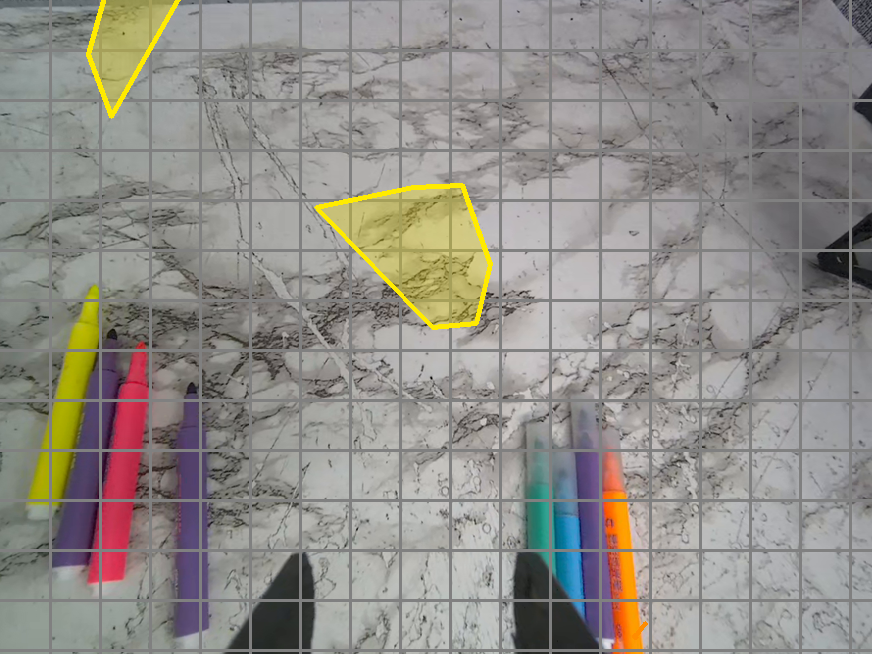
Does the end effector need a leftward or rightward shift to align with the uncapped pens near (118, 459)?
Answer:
Left.
